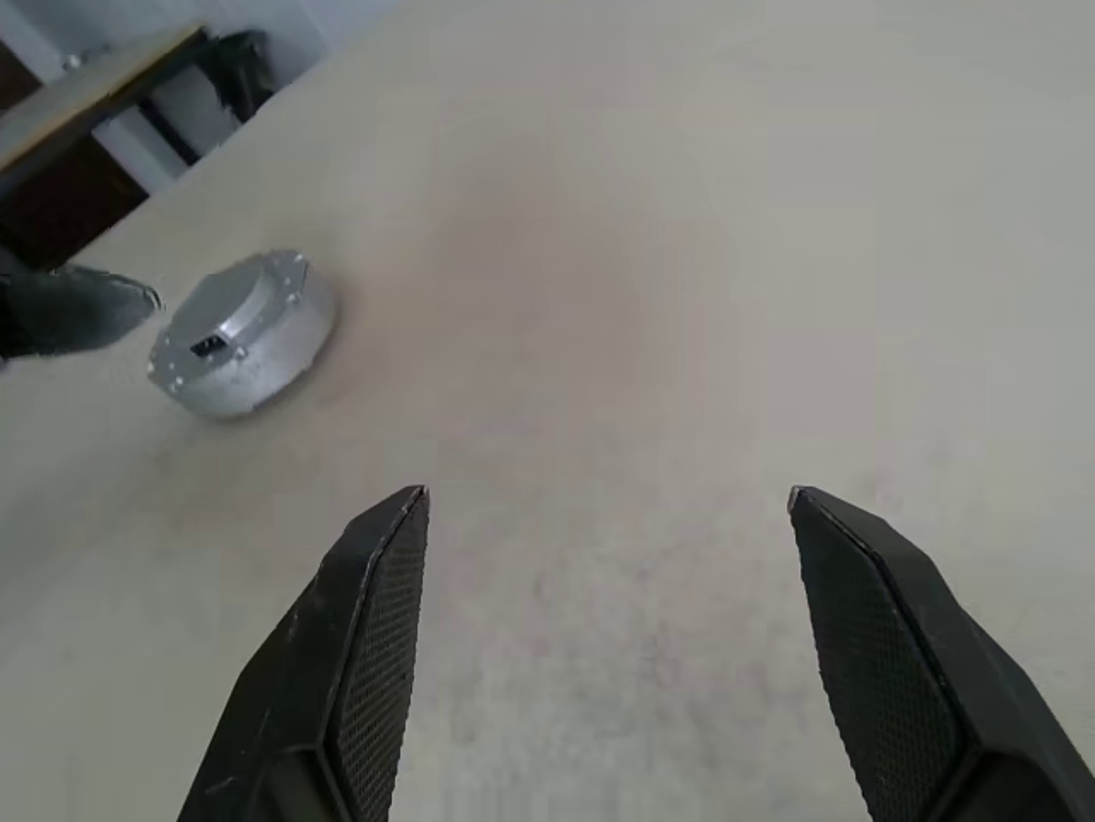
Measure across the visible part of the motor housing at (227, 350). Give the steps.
Real size: about 8.4 cm
Endpoints: (178, 400), (312, 266)
Size in pixels = sqrt((312 - 178)^2 + (400 - 266)^2) = 190 px
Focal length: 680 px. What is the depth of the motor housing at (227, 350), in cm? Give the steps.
Depth = focal length * real size / size in pixels = 680 * 8.4 / 190 = 30.1 cm
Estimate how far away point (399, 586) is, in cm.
8.8
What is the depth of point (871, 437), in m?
0.175
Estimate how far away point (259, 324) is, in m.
0.290
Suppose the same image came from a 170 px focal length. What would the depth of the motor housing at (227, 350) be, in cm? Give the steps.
Depth = focal length * real size / size in pixels = 170 * 8.4 / 190 = 7.5 cm
